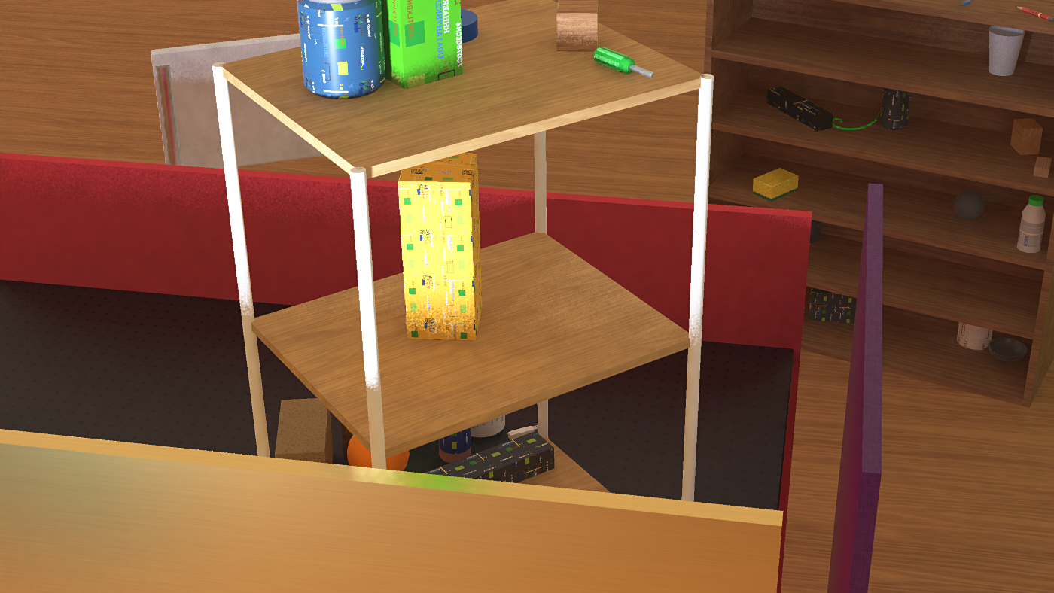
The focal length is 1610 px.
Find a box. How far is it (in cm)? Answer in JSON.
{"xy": [441, 248], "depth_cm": 175.3}
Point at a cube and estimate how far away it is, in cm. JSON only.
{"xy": [577, 25], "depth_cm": 170.6}
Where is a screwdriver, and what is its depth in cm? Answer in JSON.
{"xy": [619, 62], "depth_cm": 165.8}
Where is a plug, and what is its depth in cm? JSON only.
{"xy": [522, 432], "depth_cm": 220.5}
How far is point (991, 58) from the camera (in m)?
3.449
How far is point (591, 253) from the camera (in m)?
2.391
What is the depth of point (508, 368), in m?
1.757
